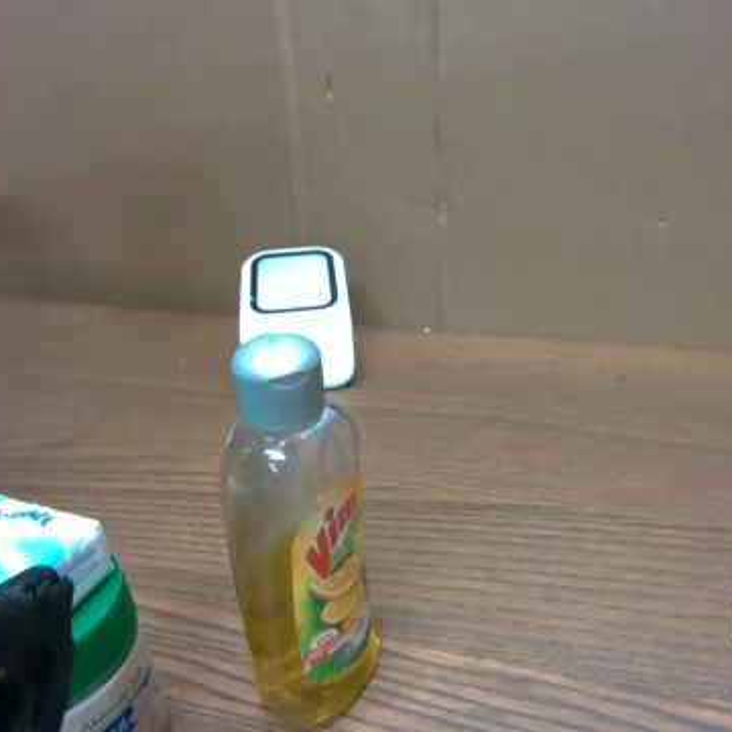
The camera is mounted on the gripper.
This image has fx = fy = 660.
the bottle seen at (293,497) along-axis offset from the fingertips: 0.121 m
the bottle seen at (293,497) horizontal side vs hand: left
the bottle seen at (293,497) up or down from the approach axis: down
